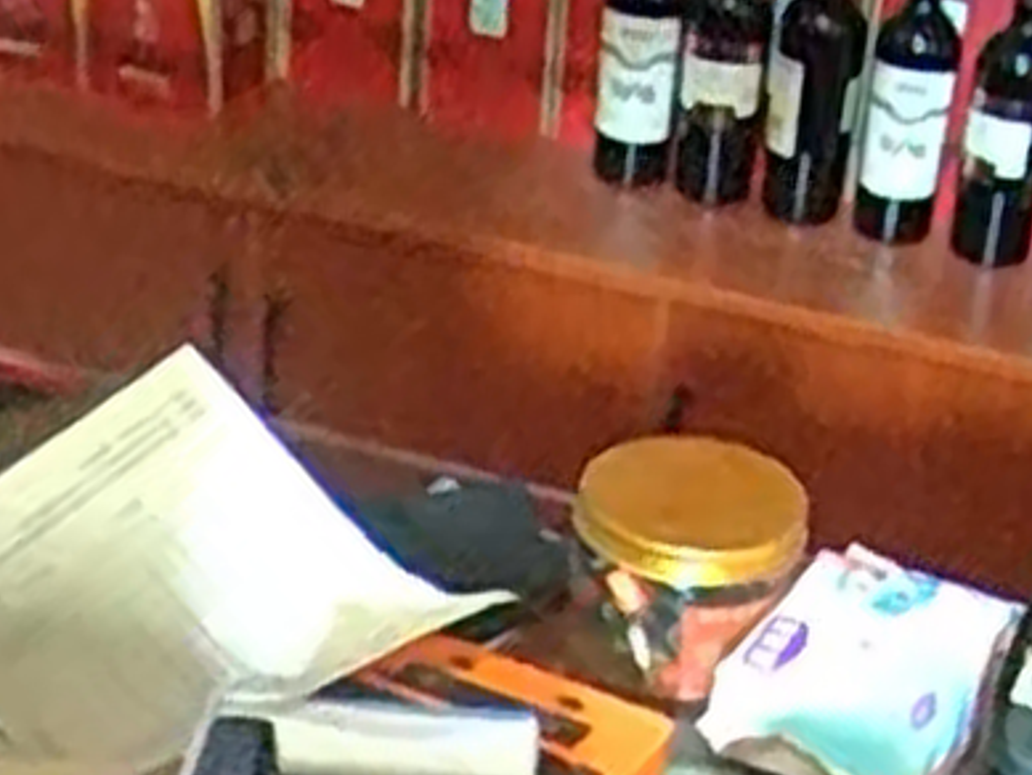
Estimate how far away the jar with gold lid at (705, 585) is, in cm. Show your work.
Opposite edges: (690, 433), (690, 705)
True size ≈ 10.1 cm
Size in pixels = 705 - 433 = 272 px
Focal length ≈ 2010 px
Distance = focal length × true size / size in pixels = 2010 × 10.1 / 272 = 74.6 cm
